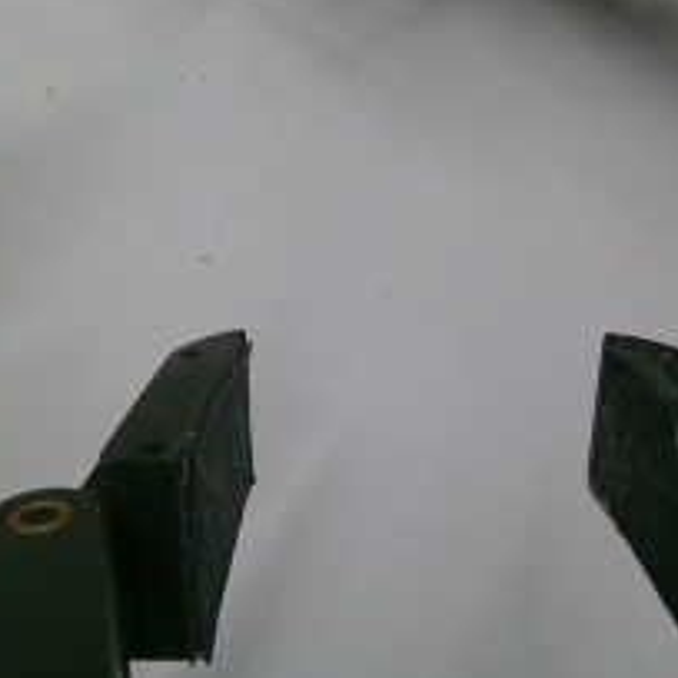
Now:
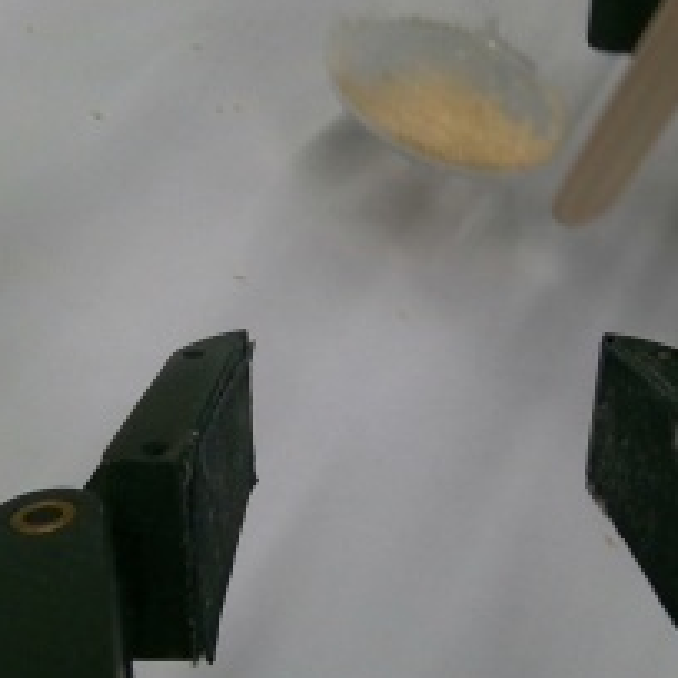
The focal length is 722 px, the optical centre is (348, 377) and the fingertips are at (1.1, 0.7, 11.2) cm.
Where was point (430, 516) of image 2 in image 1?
[426, 510]
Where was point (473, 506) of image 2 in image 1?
[471, 499]
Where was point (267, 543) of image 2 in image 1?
[263, 539]
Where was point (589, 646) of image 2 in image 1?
[602, 642]
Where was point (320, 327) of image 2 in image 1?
[298, 308]
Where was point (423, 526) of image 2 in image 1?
[419, 521]
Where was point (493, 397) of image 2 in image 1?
[487, 380]
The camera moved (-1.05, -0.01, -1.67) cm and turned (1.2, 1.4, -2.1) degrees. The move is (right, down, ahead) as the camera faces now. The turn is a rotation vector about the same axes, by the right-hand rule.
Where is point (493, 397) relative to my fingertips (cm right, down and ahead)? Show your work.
Same point in image 1: (487, 380)
Lens distortion: small
With the camera's turn undone = (487, 380) rotated by (-1.2, -1.4, 2.1) degrees = (468, 400)
Disparity in x = 468 - 493 = -25 px
Pixels from centre = 468 - 348 = 120 px
Depth = (focal length * move right - pixels from centre * move ahead) / disparity = (722 * (-1.05) - 120 * (-1.67)) / (-25) = (-758.1 - (-200.4)) / (-25) = -557.7 / (-25) = 22.3 cm
Right of the camera = (x - centre x) * depth / focal length = (493 - 348) * 22.3 / 722 = 4.5 cm
Down from the camera = (y - centre y) * depth / focal length = (397 - 377) * 22.3 / 722 = 0.6 cm
Offset = (right, down, depth) - fingertips = (4.5, 0.6, 22.3) - (1.1, 0.7, 11.2) = (3.4, -0.1, 11.1) cm
Between the fingers? no
